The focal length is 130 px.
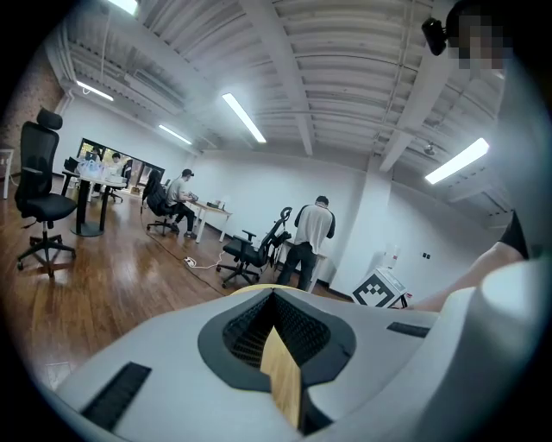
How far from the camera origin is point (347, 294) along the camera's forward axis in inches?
91.14

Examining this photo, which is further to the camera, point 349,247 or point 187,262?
point 349,247

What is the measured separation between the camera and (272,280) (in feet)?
6.935

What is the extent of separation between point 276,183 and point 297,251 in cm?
201.8

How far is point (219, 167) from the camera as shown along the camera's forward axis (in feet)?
12.949

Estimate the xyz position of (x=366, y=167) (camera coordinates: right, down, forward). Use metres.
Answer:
(1.954, -1.125, 2.398)

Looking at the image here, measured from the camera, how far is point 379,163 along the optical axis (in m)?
2.208

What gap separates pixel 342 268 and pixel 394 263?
1.065 meters

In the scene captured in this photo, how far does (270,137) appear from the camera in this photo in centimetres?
317.6

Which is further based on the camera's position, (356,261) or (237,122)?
(237,122)

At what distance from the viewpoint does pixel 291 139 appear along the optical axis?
9.768 ft

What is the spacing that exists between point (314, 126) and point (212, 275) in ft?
10.331

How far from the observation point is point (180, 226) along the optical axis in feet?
9.036

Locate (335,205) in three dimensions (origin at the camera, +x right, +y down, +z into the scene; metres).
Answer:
(1.284, -0.277, 2.650)

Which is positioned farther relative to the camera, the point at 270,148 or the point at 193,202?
the point at 270,148

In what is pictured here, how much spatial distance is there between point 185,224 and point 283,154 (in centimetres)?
315.8

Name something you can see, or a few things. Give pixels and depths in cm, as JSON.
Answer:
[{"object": "standing person", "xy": [312, 237], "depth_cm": 157.6}]

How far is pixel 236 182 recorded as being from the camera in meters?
3.622
